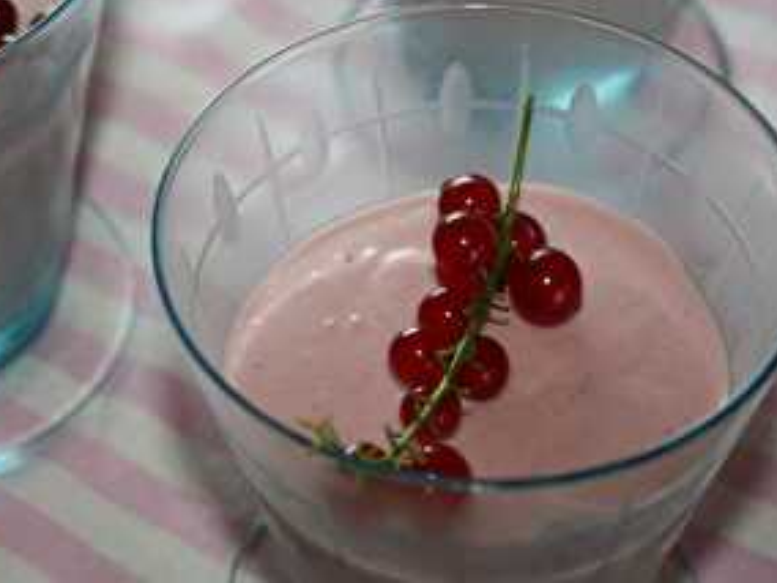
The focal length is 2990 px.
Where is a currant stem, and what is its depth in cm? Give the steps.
Pixel: (480, 305)
Endpoints: (398, 466), (532, 97)
Size in pixels = √((532 − 398)² + (466 − 97)²) = 393 px
Physical size ≈ 5.2 cm
Distance from the camera = focal length × physical size / size in pixels = 2990 × 5.2 / 393 = 39.6 cm
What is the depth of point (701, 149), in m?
0.426
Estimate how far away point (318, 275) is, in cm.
43.0
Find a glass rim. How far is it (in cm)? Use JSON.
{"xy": [491, 480], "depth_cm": 36.7}
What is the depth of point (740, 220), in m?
0.421
